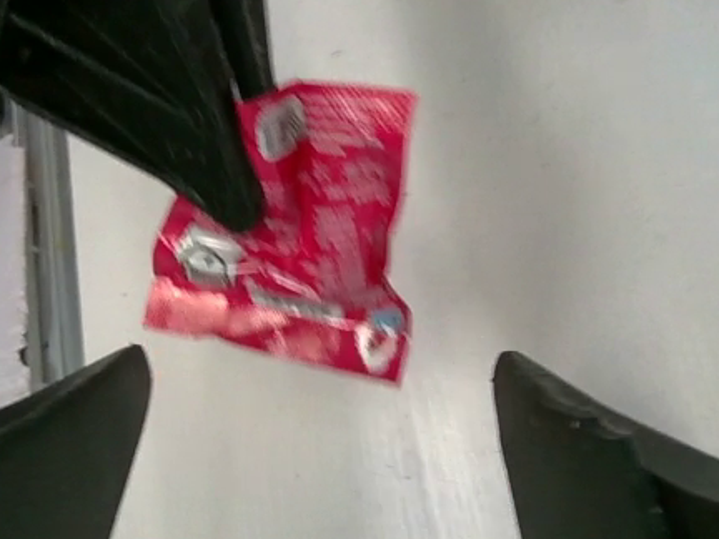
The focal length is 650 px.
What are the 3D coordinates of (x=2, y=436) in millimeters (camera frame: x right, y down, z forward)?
(-51, 24, 90)

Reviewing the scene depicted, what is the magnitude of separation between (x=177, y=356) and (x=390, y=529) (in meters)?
0.156

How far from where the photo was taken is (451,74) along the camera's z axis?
0.345 m

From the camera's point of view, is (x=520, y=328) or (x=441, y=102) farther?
(x=441, y=102)

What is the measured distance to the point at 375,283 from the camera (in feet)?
0.648

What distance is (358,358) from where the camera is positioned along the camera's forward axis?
21.2 centimetres

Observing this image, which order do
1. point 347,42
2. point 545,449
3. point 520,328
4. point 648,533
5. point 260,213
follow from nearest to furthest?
1. point 648,533
2. point 545,449
3. point 260,213
4. point 520,328
5. point 347,42

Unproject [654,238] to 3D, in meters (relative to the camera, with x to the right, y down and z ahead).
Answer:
(0.130, -0.013, 0.288)

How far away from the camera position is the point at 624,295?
0.287 metres

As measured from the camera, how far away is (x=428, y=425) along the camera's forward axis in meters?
0.308

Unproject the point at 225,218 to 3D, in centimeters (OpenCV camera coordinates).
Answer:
(-3.9, -1.4, 18.8)

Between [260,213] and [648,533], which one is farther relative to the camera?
[260,213]

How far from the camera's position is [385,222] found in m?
0.182

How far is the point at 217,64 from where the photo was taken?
0.161 metres

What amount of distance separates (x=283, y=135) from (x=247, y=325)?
0.065 meters

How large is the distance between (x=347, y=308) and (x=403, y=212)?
0.144 metres

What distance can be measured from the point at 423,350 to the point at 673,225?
0.410ft

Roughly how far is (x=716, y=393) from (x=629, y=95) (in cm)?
13.9

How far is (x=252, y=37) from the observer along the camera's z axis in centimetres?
17.1

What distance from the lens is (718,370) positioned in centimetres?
26.7

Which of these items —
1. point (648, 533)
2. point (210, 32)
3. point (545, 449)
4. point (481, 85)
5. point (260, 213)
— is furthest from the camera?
point (481, 85)

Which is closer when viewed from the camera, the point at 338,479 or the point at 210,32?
the point at 210,32

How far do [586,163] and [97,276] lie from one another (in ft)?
0.972
